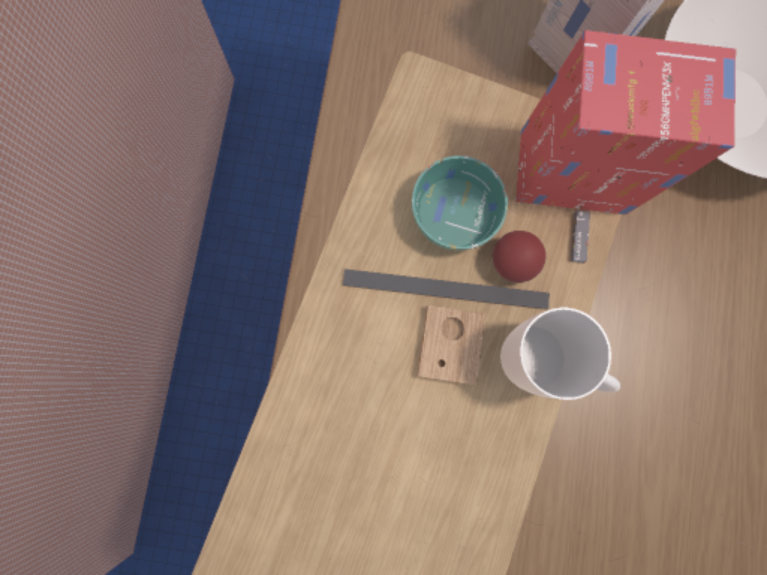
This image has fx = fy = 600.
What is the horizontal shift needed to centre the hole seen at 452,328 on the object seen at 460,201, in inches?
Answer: 5.3
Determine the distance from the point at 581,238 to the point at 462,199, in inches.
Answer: 5.6
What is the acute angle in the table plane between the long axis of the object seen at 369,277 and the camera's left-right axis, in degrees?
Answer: 6
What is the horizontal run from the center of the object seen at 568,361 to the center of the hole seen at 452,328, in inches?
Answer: 3.7
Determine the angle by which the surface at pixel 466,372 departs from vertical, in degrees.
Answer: 90
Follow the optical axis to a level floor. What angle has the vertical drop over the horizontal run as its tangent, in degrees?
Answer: 81
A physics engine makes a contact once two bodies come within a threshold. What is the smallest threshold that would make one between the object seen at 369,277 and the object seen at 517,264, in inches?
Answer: 0.4
